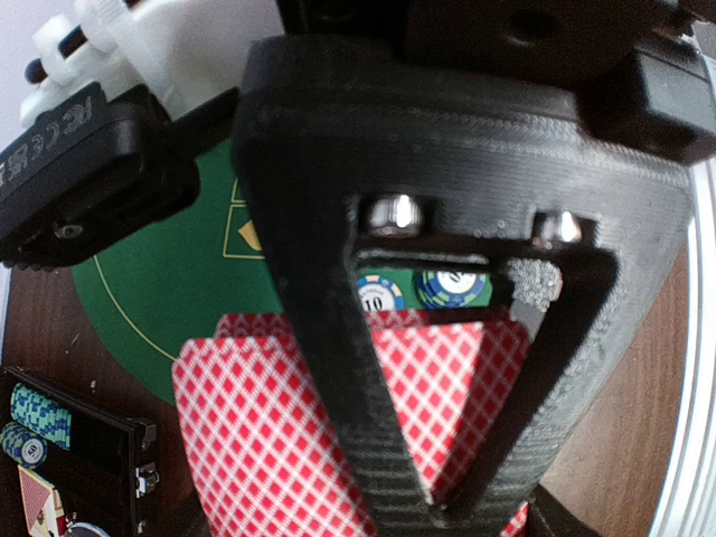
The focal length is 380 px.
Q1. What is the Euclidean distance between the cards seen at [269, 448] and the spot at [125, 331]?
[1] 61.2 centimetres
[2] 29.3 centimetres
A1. 2

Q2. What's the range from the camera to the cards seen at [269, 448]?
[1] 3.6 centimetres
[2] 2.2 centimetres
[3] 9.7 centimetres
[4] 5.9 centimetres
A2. 4

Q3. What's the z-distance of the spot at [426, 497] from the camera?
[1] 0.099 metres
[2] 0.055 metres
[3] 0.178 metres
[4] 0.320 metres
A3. 2

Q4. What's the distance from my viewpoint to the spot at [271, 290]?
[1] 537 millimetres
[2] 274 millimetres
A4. 2

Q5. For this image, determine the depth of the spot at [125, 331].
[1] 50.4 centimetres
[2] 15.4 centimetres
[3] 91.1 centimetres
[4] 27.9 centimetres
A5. 4

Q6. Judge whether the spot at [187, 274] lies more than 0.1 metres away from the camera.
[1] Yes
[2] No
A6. 1

